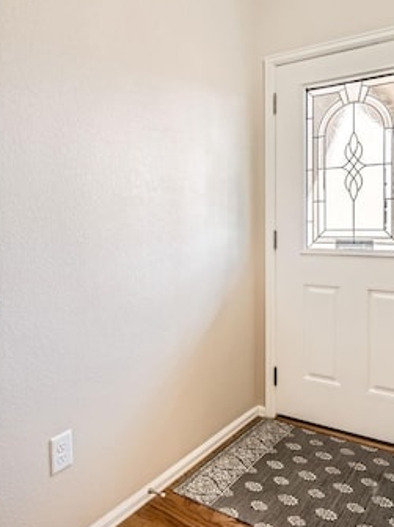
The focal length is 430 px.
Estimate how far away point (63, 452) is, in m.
1.396
